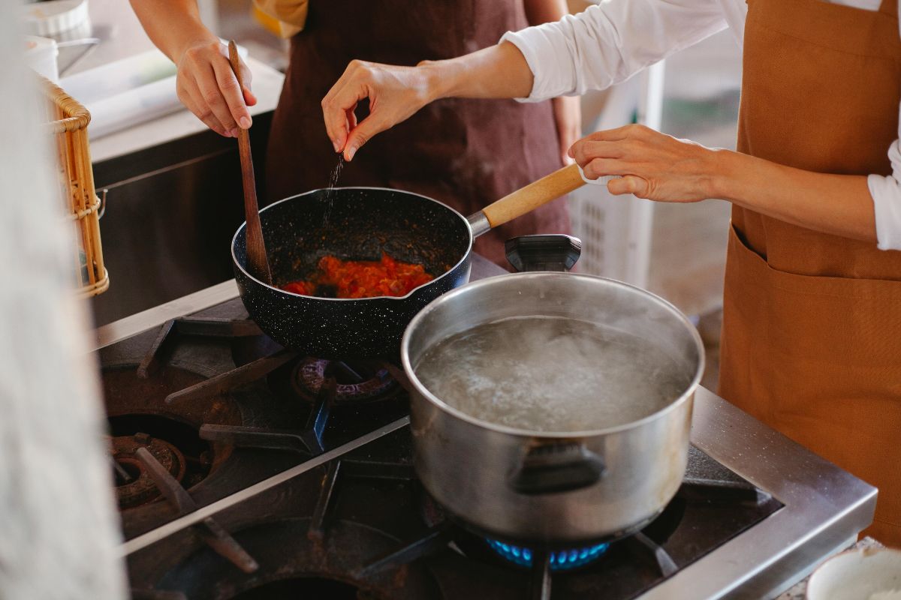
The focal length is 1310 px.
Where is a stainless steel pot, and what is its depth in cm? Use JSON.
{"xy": [552, 461], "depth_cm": 90.5}
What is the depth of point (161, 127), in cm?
178.2
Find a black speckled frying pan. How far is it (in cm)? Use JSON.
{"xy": [366, 241], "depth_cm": 135.2}
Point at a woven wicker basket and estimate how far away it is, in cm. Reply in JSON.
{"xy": [76, 185], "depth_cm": 125.3}
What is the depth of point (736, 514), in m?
1.040
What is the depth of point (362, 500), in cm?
107.5
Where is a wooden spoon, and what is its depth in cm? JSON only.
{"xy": [249, 193], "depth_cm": 121.7}
